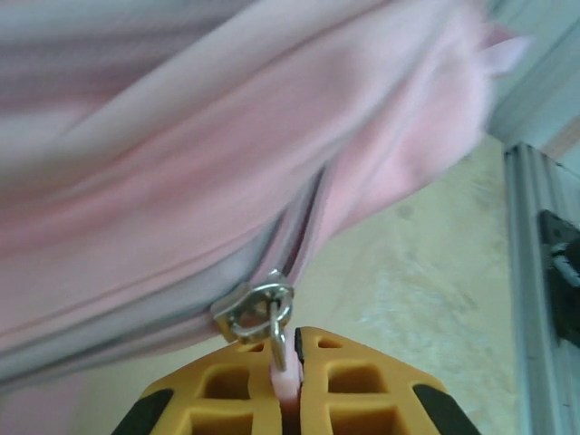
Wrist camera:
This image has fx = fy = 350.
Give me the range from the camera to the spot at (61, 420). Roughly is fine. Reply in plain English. That's 153 millimetres.
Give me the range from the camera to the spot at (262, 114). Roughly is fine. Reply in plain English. That's 69 millimetres.
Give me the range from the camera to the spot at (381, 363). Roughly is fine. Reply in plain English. That's 70 millimetres.
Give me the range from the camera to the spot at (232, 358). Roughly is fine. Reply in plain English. That's 74 millimetres.
